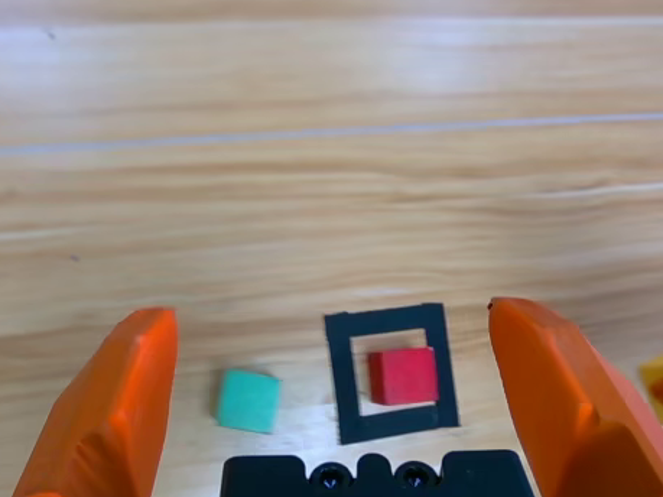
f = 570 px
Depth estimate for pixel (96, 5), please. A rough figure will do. 47 centimeters
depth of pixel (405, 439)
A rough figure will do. 45 centimeters
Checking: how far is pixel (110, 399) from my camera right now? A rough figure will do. 10 centimeters
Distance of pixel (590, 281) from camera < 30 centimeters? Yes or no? No
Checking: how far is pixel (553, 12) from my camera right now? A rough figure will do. 56 centimeters
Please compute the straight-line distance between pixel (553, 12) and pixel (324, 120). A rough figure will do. 25 centimeters
